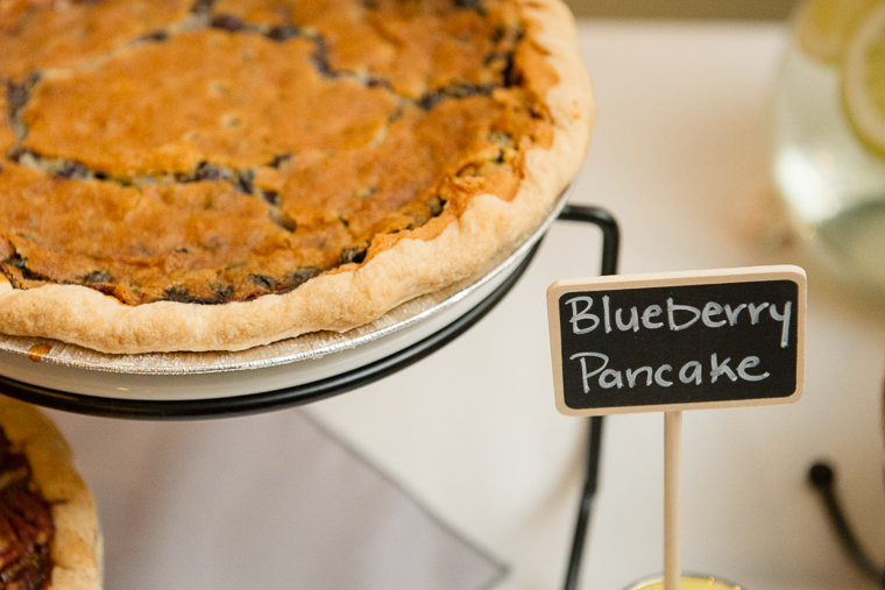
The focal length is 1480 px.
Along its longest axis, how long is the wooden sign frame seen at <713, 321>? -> 2.7 inches.
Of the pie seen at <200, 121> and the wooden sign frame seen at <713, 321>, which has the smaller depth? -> The wooden sign frame.
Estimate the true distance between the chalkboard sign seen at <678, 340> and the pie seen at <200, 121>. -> 7.6 inches.
